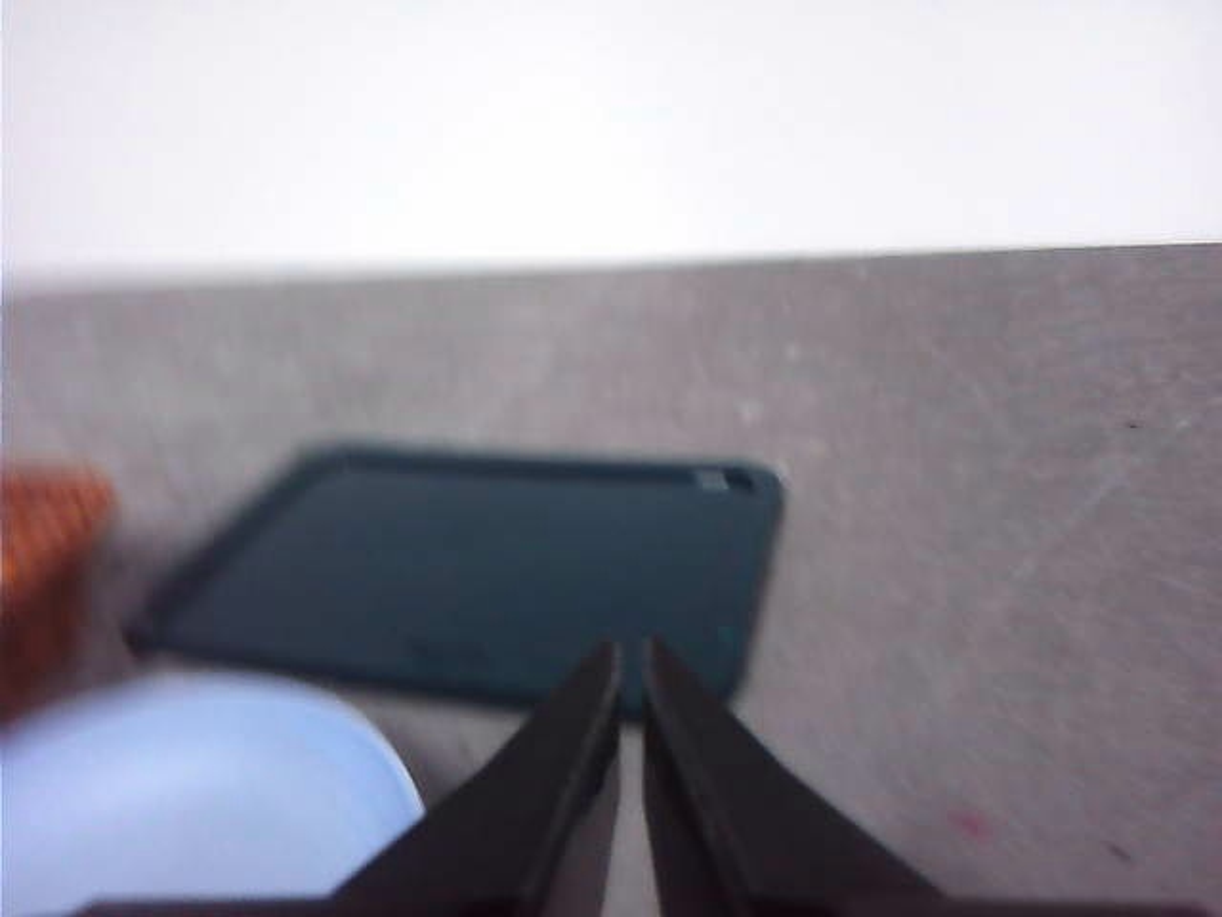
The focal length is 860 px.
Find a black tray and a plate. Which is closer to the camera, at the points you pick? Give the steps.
Black tray: at (478, 574), depth ≈ 36.8 cm
Plate: at (191, 801), depth ≈ 28.9 cm
Comparison: 28.9 < 36.8
Closer to the camera: plate
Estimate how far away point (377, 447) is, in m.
0.484
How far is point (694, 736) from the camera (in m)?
0.092
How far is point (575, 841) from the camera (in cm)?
7.7
